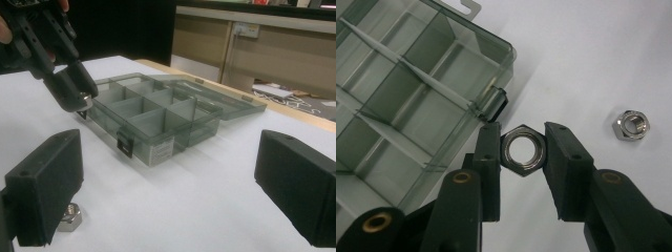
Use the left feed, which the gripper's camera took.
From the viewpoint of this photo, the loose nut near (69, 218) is 0.182 metres away.
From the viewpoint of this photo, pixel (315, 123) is 0.440 metres away.
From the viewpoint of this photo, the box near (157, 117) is 0.299 metres away.
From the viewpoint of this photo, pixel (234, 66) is 1.785 metres away.
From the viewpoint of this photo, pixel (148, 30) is 1.422 metres away.
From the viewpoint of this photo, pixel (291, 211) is 0.084 metres away.
